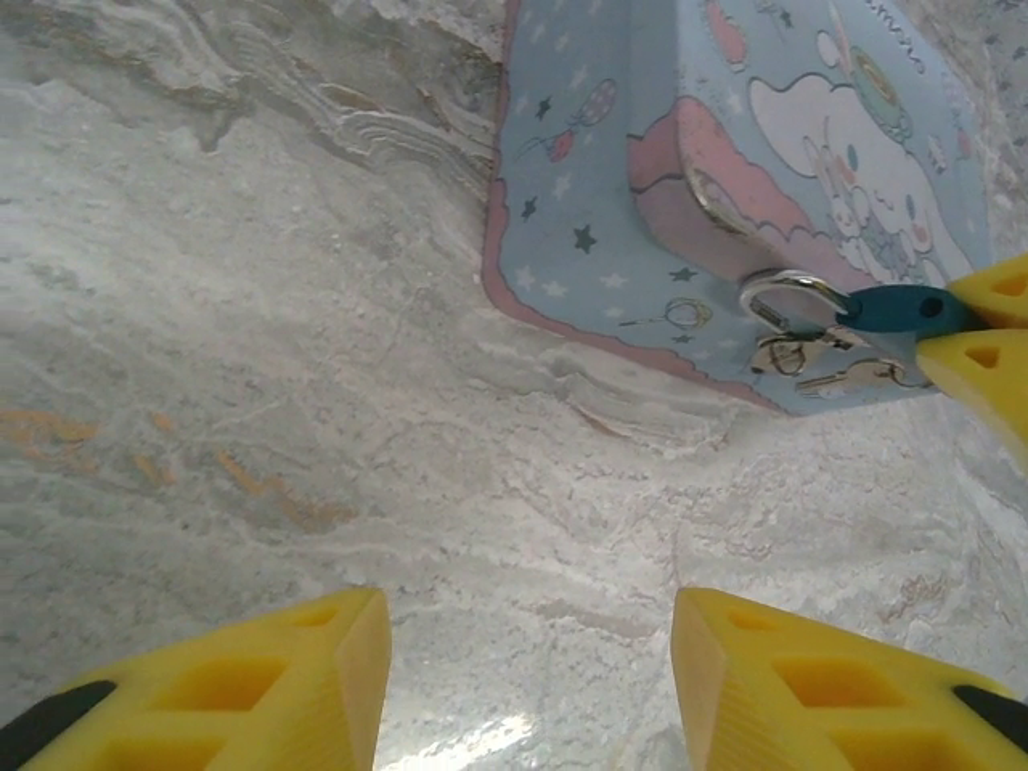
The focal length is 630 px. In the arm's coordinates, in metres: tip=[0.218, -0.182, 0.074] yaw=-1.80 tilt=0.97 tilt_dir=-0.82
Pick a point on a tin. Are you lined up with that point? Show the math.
Tin: pixel (643, 159)
Where the gripper would land, going straight down: (348, 605)
Offset right in the picture ~ 0.029 m
Offset up in the picture ~ 0.091 m
Picture right, in the arm's axes = (cos(yaw), sin(yaw)) = (cos(-1.80), sin(-1.80)) = (-0.227, -0.974)
Picture up, in the arm's axes = (-sin(yaw), cos(yaw)) = (0.974, -0.227)
Move = offset right * picture right + offset up * picture up = 0.029 * (-0.227, -0.974) + 0.091 * (0.974, -0.227) = (0.082, -0.049) m
Goal = tip + move = (0.218, -0.182) + (0.082, -0.049) = (0.300, -0.231) m
Distance to move = sqrt(0.082**2 + (-0.049)**2) = 0.096 m
Lined up (within 0.02 m)? 0.096 >= 0.02, so no
